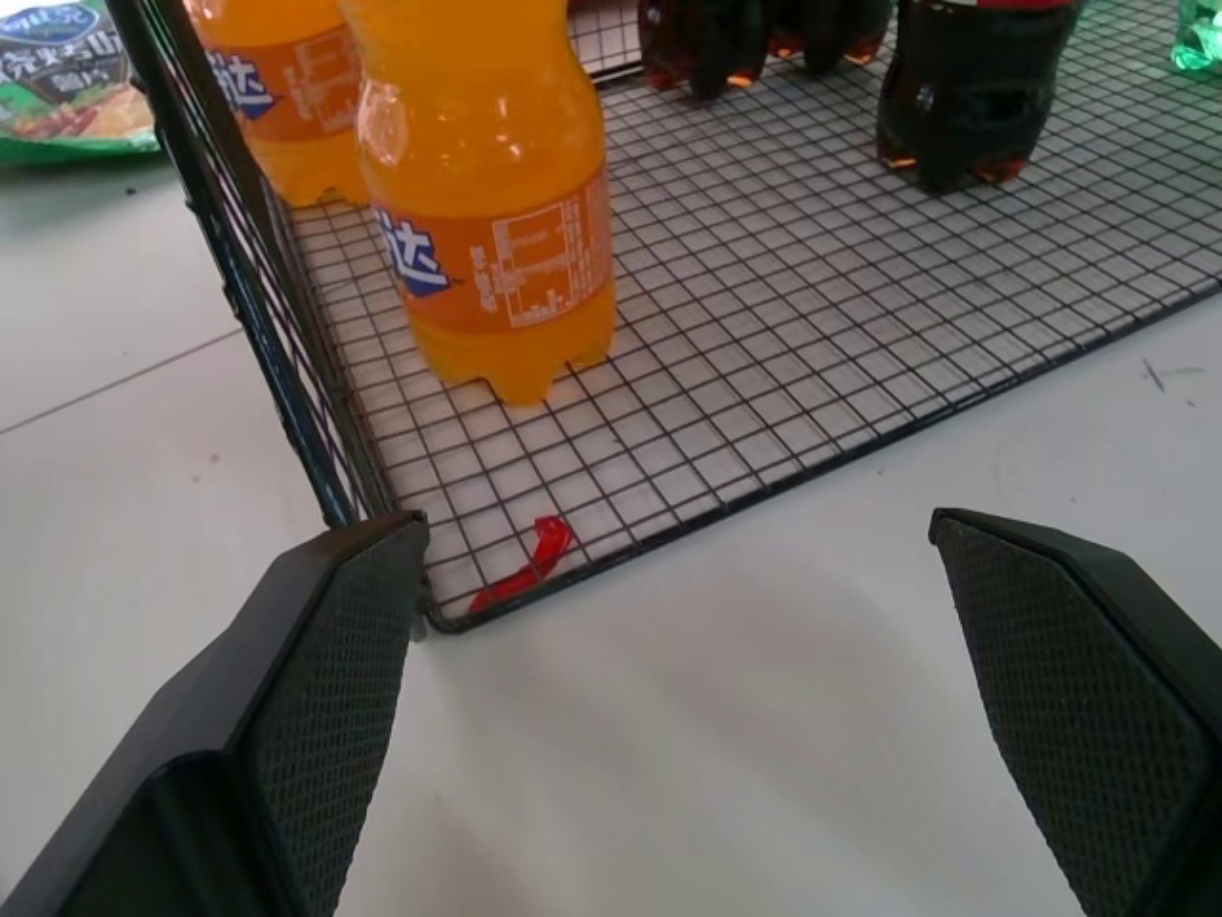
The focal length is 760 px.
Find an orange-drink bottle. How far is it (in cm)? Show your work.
Position in the image: (489, 182)
Endpoints: (377, 210), (606, 183)
Size in pixels = sqrt((606 - 377)^2 + (210 - 183)^2) = 231 px
Actual size ≈ 5.7 cm
Distance = focal length * actual size / size in pixels = 760 * 5.7 / 231 = 18.8 cm
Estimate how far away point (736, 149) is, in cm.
31.4
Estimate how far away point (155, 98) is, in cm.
10.2
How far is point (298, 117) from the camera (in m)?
0.273
